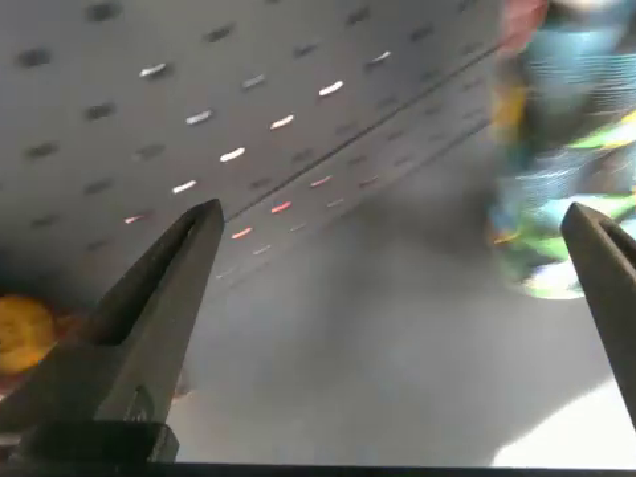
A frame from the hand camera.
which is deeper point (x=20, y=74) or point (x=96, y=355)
Point (x=20, y=74)
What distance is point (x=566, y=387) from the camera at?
19.2 centimeters
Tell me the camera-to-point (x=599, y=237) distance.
10.1 centimeters
